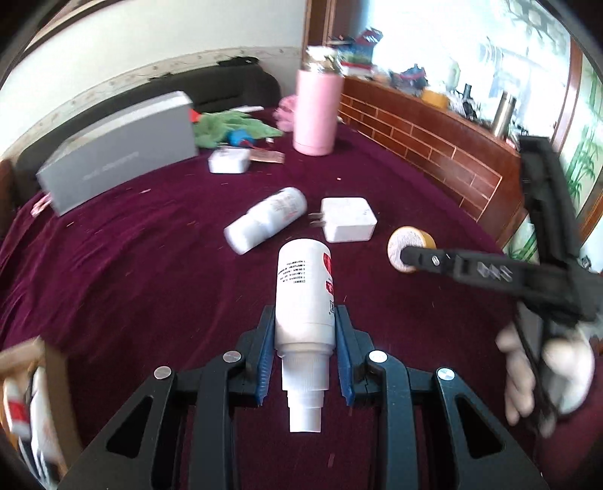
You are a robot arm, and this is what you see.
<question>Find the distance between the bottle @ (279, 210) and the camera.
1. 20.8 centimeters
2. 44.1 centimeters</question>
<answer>1</answer>
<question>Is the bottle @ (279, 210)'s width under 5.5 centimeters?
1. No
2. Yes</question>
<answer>2</answer>
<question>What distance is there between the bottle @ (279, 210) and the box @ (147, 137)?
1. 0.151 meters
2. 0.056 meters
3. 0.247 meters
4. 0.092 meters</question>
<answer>3</answer>
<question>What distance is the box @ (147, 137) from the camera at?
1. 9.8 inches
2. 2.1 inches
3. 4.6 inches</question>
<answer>1</answer>
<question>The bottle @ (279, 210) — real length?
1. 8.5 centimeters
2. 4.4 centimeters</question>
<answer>1</answer>
